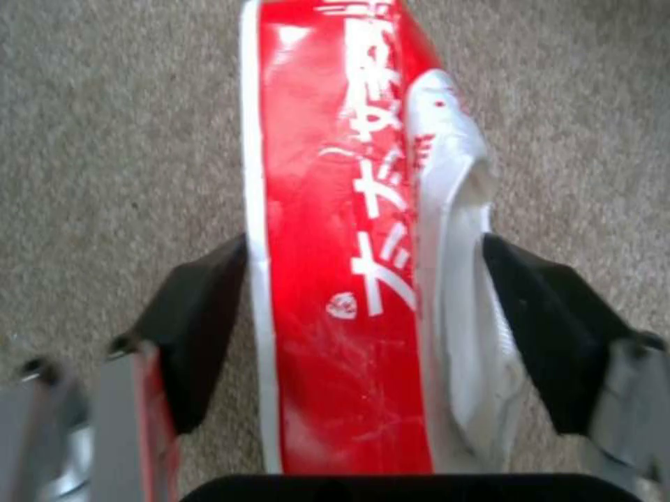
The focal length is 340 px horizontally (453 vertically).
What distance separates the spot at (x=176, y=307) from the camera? That's 87 millimetres.
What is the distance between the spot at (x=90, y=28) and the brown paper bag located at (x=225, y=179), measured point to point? I can't answer that: there isn't a brown paper bag in the photo.
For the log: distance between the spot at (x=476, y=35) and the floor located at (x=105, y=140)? I'd say 179 millimetres.
